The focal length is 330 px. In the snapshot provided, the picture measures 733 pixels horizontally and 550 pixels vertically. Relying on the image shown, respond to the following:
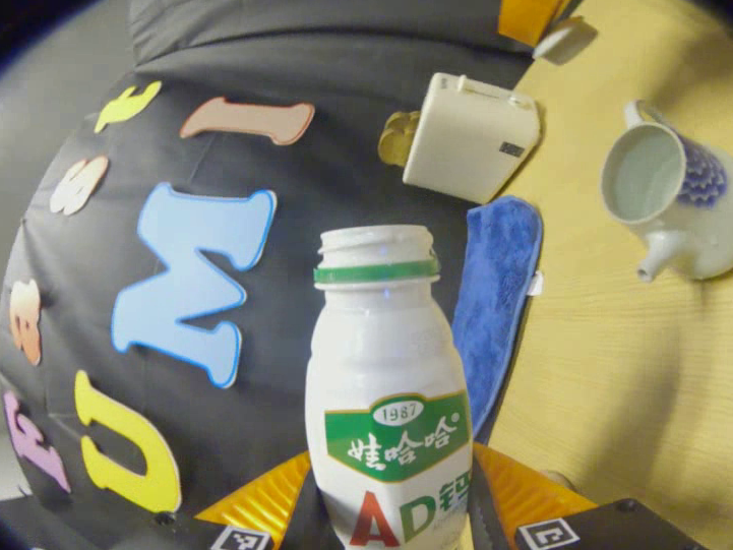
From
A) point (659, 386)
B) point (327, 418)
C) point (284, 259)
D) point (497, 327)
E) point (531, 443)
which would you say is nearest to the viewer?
point (327, 418)

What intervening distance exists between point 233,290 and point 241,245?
77mm

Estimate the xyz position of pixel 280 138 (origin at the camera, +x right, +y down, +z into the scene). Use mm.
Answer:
(-157, -280, 525)

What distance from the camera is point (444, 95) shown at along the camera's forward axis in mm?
347

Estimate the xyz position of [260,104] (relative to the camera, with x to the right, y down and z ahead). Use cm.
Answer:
(-21.3, -38.8, 53.8)

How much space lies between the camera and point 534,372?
0.273 m

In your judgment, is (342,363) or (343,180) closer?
(342,363)

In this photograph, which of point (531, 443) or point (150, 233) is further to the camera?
point (150, 233)

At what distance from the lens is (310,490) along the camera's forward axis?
9.0cm

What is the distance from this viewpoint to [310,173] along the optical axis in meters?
0.529

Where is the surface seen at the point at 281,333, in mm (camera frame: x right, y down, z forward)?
(-124, 94, 447)

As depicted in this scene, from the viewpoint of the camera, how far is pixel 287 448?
0.433 metres

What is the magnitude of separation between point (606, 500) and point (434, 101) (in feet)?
1.544

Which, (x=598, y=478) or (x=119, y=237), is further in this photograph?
(x=119, y=237)

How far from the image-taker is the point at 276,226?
0.487 meters

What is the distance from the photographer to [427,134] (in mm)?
380

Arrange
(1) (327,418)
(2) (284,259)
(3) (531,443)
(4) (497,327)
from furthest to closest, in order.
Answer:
(2) (284,259), (4) (497,327), (3) (531,443), (1) (327,418)

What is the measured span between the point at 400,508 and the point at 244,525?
0.050 metres

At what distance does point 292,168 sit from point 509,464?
0.555 m

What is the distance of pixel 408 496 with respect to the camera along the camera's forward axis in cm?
7.7

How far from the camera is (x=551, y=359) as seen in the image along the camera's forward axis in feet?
0.835

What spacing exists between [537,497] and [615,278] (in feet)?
0.689

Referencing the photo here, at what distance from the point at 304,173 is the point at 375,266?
0.497 m
